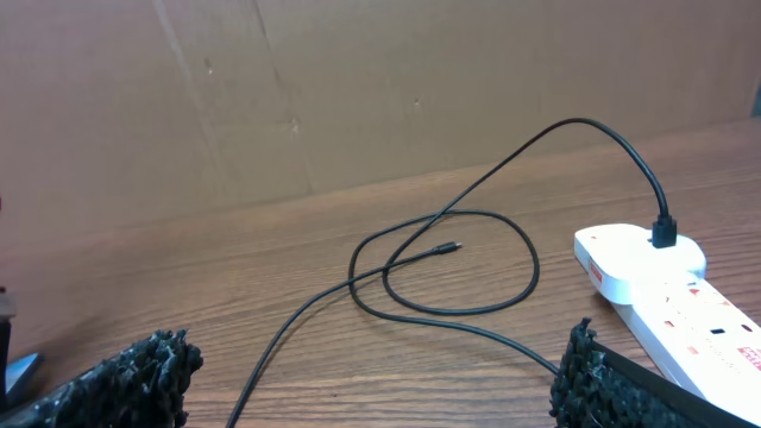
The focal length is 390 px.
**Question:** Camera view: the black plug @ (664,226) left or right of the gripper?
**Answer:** right

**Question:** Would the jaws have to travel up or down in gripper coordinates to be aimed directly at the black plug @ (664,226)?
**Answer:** down

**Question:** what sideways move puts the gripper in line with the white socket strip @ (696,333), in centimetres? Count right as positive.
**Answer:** 20.3

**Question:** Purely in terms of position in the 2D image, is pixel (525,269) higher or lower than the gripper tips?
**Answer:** higher

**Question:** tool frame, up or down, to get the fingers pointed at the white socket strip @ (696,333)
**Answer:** down

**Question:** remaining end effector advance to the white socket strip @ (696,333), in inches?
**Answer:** 4.7

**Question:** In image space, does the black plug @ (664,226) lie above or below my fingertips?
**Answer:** above

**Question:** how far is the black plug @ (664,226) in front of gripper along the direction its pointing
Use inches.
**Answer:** 6.7

